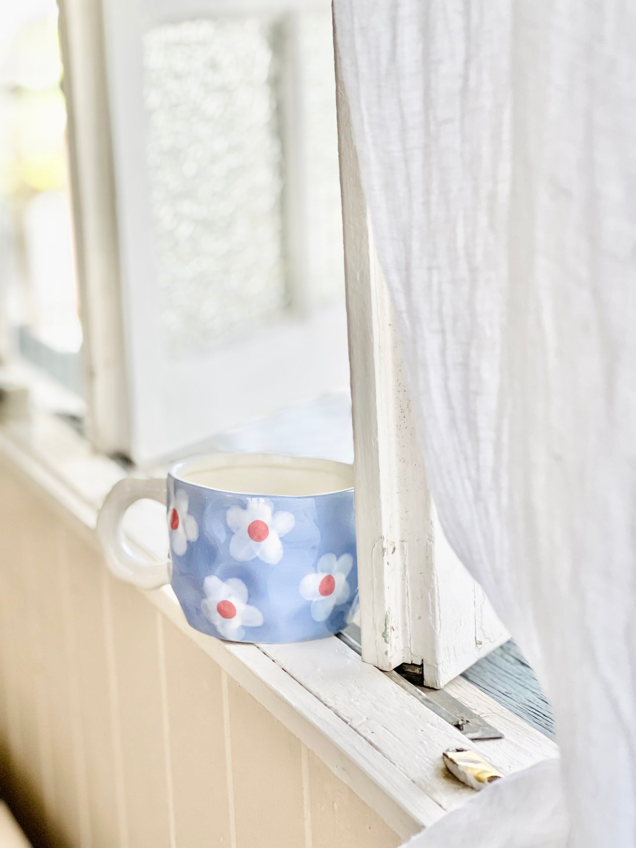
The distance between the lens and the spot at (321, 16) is 108.7 cm.
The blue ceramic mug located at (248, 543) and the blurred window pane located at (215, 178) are 46.3 cm apart.
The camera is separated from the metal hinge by 61.3 cm.
